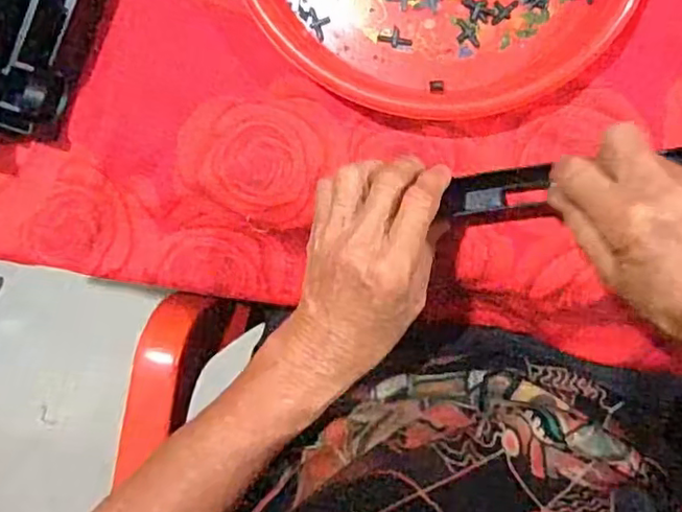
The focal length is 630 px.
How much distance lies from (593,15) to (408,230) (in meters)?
0.18

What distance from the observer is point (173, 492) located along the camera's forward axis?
14.11 inches

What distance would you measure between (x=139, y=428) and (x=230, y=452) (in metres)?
0.10

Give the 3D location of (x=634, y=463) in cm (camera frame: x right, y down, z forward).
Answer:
(17.6, 12.2, 36.9)

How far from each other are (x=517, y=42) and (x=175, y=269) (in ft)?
0.86

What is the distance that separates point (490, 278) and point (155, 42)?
25.6 centimetres

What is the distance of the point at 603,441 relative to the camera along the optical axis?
1.201 feet

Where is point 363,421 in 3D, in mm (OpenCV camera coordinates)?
(17, 95, 384)

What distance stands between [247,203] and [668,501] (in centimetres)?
32.7

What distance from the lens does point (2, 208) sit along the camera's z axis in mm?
422

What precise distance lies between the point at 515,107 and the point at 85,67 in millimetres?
265

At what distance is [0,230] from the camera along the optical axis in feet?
1.39

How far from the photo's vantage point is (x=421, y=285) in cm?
35.3

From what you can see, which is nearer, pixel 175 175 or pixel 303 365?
pixel 303 365

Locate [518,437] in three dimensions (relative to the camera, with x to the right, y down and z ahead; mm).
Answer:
(96, 95, 337)

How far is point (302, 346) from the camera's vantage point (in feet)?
1.15

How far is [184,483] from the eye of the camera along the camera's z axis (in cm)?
35.9

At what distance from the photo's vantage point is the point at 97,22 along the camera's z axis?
393 mm

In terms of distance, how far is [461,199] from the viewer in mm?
372

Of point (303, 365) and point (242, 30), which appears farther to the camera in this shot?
point (242, 30)
